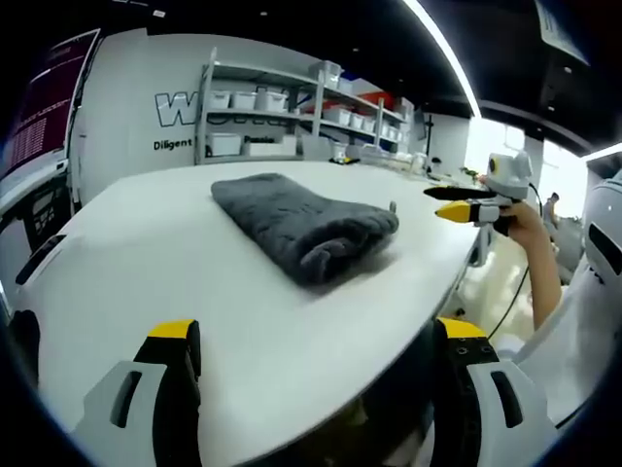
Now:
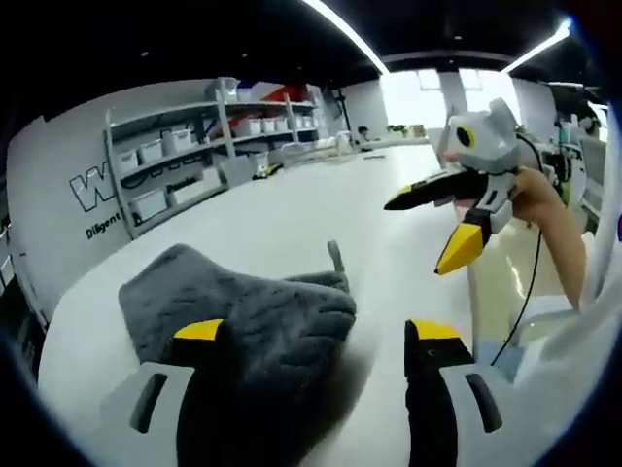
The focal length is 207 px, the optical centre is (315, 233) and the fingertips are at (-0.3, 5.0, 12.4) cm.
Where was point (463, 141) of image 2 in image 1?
[491, 168]
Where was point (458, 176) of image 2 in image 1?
[481, 191]
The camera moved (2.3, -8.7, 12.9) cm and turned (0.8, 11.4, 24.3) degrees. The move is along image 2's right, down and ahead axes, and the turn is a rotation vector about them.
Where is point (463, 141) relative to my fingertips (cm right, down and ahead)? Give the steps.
Same point in image 1: (491, 168)
Lens distortion: too large to triangulate
Estimated depth ≈ 16.1 cm
Right of the camera ≈ 15.6 cm
Down from the camera ≈ -9.7 cm
From the fingertips = (right, down, depth) − fingertips = (15.6, -9.7, 16.1) − (-0.3, 5.0, 12.4) = (15.9, -14.7, 3.7) cm
Between the fingers? no
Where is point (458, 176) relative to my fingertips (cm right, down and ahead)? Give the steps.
Same point in image 1: (481, 191)
Lens distortion: too large to triangulate
Estimated depth ≈ 19.9 cm
Right of the camera ≈ 17.2 cm
Down from the camera ≈ -6.9 cm
From the fingertips = (right, down, depth) − fingertips = (17.2, -6.9, 19.9) − (-0.3, 5.0, 12.4) = (17.5, -11.9, 7.5) cm
Between the fingers? no
